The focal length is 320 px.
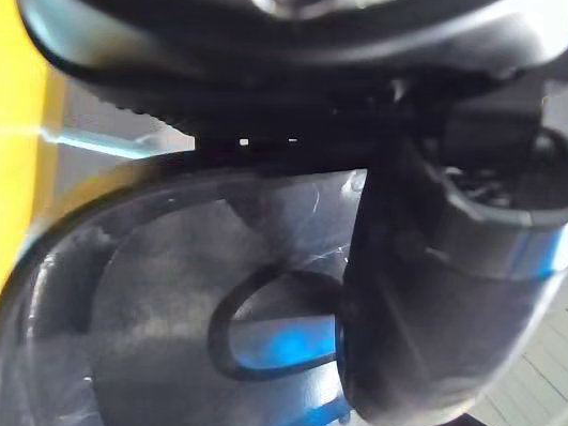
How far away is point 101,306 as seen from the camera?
0.303 feet

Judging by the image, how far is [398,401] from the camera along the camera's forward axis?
7.5 centimetres

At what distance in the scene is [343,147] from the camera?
0.259 feet

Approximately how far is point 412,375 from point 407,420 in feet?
0.062

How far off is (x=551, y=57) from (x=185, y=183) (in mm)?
75

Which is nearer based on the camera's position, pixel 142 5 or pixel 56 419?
pixel 142 5

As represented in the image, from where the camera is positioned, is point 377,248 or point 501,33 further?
point 377,248

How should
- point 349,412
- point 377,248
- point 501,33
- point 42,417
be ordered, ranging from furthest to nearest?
1. point 349,412
2. point 42,417
3. point 377,248
4. point 501,33

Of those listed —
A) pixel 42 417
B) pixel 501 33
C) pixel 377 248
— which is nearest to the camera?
pixel 501 33

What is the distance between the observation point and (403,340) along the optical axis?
0.065 meters

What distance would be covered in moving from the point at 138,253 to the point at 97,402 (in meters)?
0.052

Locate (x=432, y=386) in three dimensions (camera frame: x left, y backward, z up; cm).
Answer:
(-3.2, -6.9, -3.7)

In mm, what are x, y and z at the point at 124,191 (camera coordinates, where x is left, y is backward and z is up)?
(40, -82, 5)

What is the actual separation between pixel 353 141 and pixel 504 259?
0.039m

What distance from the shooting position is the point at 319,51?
0.045 meters

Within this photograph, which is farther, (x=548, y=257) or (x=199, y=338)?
(x=199, y=338)

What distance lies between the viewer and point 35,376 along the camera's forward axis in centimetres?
8.5

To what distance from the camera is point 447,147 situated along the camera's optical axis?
5.2 cm

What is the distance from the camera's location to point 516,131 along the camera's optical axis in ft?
0.165

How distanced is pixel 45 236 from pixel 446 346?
91 mm

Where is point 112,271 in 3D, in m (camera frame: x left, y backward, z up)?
(0.048, -0.090, -0.017)

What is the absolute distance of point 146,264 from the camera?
9.3cm
